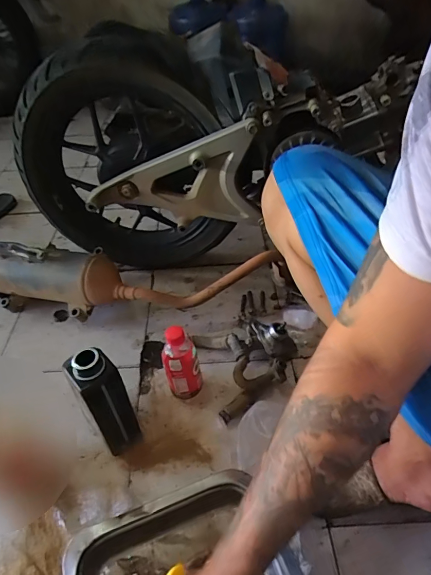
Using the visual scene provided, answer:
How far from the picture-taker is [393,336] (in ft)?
0.983

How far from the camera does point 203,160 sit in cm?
72.2

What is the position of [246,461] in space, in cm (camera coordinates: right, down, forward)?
(4.6, 26.0, 57.5)

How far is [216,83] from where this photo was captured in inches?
26.65

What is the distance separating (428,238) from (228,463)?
1.623 feet

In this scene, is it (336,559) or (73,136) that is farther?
(73,136)

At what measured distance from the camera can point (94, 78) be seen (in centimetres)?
73.1

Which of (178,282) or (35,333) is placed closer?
(35,333)

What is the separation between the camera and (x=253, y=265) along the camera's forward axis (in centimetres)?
76.1

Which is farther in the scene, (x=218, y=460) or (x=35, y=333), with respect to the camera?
(x=35, y=333)

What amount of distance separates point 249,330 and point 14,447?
443 mm

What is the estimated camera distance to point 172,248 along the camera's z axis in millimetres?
951

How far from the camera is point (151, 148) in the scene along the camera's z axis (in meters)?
0.789

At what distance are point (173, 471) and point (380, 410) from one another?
1.333ft

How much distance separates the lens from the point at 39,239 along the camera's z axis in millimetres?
1153

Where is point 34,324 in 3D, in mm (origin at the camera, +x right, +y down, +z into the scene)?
(-416, 85, 887)

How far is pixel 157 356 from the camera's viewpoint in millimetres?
805

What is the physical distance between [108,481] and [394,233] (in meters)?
0.572

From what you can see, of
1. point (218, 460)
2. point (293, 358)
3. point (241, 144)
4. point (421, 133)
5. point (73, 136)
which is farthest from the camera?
point (73, 136)

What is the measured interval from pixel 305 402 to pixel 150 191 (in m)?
0.584

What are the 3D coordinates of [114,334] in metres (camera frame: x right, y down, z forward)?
(-0.220, 0.101, 0.840)

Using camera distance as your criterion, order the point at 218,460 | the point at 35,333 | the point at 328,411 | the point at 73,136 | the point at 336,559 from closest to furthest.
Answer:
the point at 328,411
the point at 336,559
the point at 218,460
the point at 35,333
the point at 73,136

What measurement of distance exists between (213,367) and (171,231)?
0.374 meters
